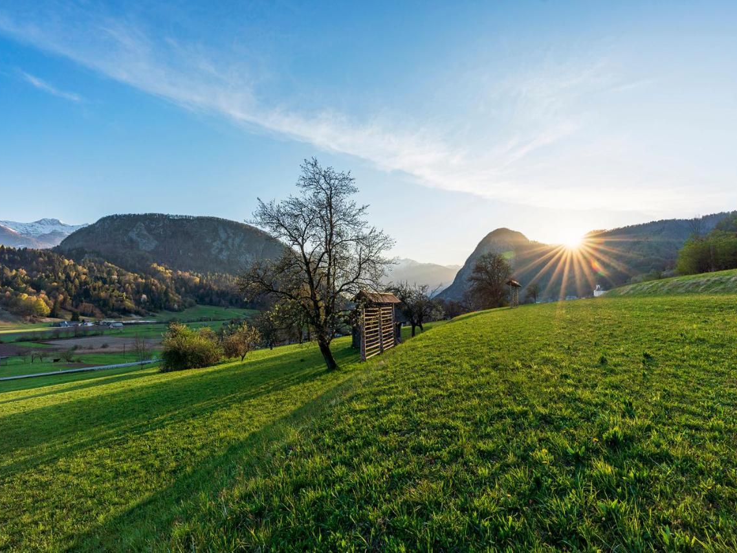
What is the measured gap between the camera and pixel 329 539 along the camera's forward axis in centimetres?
308

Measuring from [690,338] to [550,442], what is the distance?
8.22 m

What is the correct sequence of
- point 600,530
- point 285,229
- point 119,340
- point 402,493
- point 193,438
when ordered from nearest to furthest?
point 600,530 < point 402,493 < point 193,438 < point 285,229 < point 119,340

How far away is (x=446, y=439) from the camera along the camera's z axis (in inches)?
184

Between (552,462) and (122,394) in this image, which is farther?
(122,394)

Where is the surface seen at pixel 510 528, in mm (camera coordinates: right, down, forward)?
(1419, 2504, 2767)

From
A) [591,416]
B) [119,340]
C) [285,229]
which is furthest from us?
[119,340]

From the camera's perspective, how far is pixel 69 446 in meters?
10.5

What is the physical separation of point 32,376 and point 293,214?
5575 cm

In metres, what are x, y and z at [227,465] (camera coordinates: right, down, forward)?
(-3.21, 4.34, 6.77)

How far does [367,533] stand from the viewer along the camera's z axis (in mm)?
3122

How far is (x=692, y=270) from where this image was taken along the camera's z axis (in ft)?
127

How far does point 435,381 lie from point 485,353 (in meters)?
3.49

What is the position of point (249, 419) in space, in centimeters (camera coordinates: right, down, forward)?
(-425, 517, 1059)

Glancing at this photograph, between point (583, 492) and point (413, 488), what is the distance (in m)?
1.91

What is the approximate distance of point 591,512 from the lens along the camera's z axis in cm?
276

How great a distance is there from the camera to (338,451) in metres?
4.94

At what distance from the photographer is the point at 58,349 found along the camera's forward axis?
2794 inches

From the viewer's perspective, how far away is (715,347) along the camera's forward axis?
718 cm

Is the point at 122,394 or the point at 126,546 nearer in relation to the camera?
the point at 126,546

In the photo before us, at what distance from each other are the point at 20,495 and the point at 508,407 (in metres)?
11.9

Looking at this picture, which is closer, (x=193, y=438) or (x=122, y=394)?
(x=193, y=438)

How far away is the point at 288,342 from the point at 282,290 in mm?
59516
